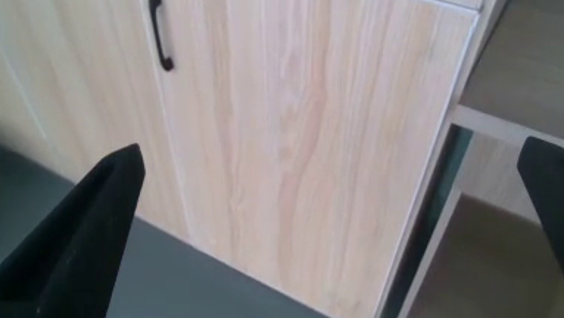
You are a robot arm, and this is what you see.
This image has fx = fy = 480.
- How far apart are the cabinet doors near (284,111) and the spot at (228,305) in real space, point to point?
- 0.567 m
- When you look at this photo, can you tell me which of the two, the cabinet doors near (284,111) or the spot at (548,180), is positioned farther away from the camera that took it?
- the cabinet doors near (284,111)
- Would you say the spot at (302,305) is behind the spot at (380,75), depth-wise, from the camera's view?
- yes
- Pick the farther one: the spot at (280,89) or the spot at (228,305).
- the spot at (228,305)
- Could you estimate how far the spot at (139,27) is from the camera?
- 0.692 m
